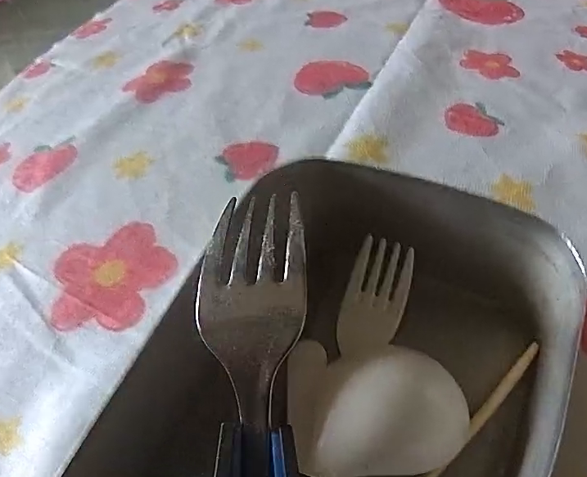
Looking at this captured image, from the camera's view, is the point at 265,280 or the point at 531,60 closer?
the point at 265,280

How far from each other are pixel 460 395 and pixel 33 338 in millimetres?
190

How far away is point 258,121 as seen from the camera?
303mm

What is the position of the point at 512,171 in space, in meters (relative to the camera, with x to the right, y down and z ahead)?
(0.118, -0.039, 0.255)

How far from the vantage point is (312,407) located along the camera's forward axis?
0.152m

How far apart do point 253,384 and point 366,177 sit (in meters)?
0.097

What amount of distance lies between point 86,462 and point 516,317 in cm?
16.4

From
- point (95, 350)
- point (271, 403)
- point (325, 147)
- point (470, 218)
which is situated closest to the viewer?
point (271, 403)

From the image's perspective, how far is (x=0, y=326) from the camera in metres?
0.222

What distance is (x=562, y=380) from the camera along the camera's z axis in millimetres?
129

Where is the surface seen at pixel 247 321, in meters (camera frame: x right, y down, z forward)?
(-0.011, 0.020, 0.122)

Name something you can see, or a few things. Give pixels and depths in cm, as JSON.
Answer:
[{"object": "white plastic ladle-shaped spoon", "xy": [388, 412], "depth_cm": 14.7}, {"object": "rectangular stainless-steel tray", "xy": [560, 290], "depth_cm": 15.6}, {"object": "pale wooden chopstick", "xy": [494, 396], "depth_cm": 17.0}, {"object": "tarnished grey metal fork", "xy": [254, 290], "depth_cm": 12.6}, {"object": "cream plastic fork", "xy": [376, 298], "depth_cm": 19.2}]

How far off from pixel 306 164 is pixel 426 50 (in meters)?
0.215

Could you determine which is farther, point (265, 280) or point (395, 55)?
point (395, 55)

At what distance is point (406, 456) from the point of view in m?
0.140

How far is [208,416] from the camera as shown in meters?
0.179

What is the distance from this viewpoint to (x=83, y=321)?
0.218 m

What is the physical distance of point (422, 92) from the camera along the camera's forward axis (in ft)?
1.015
